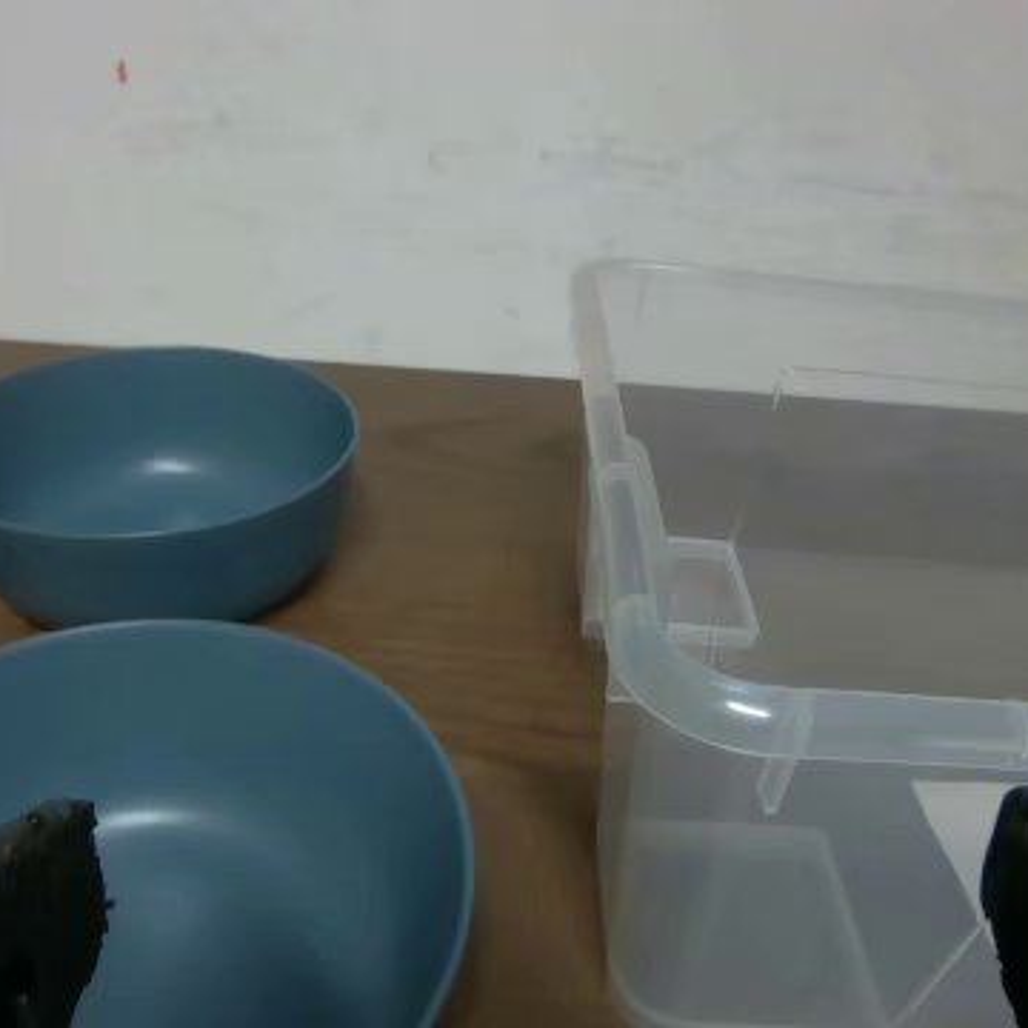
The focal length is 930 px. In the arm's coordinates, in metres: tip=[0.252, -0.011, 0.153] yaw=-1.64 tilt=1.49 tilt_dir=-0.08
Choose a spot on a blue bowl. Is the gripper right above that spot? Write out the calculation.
Blue bowl: at (135, 472)
Going straight down, the gripper lands: below the picture
Gap right in the picture: about -0.171 m
Gap up in the picture: about 0.323 m
Picture right, in the arm's axes = (cos(yaw), sin(yaw)) = (cos(-1.64), sin(-1.64)) = (-0.069, -0.998)
Picture up, in the arm's axes = (-sin(yaw), cos(yaw)) = (0.998, -0.069)
Move = gap right * picture right + gap up * picture up = -0.171 * (-0.069, -0.998) + 0.323 * (0.998, -0.069) = (0.334, 0.148) m
Goal = tip + move = (0.252, -0.011) + (0.334, 0.148) = (0.586, 0.137) m
Distance to move = sqrt(0.334^2 + 0.148^2) = 0.365 m
Lined up (within 0.02 m)? 0.365 >= 0.02, so no
